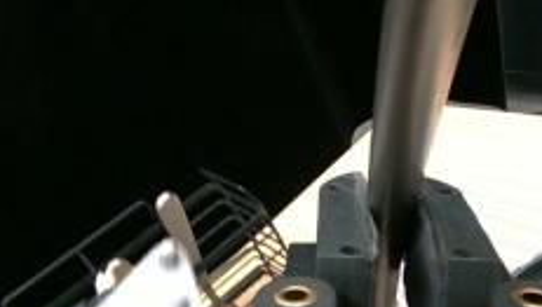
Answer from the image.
Could you work out the distance between the surface at column 90, row 69 and the surface at column 247, row 282 (centimetres)? Digits only.
75
Estimate the camera's range to the surface at column 90, row 69. (in centimetres) Digits only.
108
I need to know which is nearer the camera, the surface at column 217, row 144 or the surface at column 59, row 162.
surface at column 59, row 162
need distance the surface at column 489, row 305 to the surface at column 59, row 162
(in centimetres) Digits only.
110
Depth to the surface at column 489, row 305, please. (in centimetres) Digits only.
7
How far is the surface at column 247, row 282 from where the picture was taken (centimetres)? Digits only.
47
